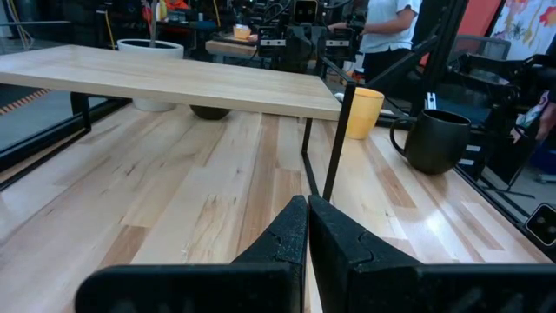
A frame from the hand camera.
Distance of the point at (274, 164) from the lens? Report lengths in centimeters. Around 49.1 centimeters.
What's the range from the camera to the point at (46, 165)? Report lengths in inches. Around 15.8 inches.
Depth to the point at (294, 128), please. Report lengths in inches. Around 25.7 inches.
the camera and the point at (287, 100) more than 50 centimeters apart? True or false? False.
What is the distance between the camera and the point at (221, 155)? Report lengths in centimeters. Around 49.4 centimeters.
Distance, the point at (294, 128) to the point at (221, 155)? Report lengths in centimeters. Around 21.8 centimeters.
